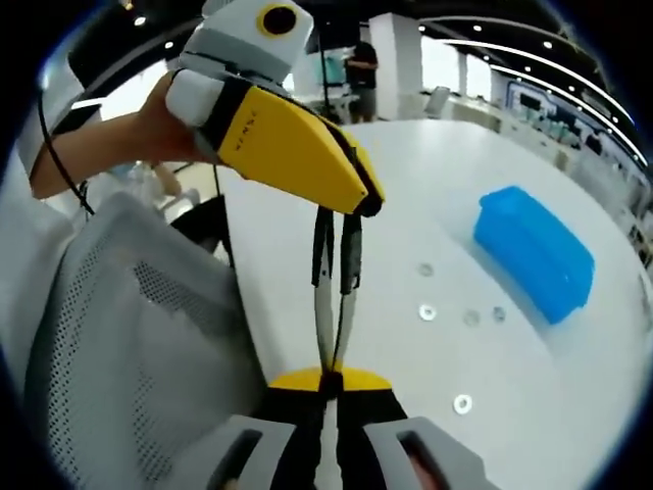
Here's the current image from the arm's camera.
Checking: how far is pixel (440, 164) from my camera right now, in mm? Around 371 millimeters
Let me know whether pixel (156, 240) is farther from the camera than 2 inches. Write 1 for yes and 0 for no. 1
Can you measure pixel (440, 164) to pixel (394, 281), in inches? Around 12.7 inches
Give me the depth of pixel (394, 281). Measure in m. Around 0.199 meters
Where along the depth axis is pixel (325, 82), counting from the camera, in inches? Around 50.1 inches
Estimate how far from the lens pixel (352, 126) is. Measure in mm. Around 625 millimeters
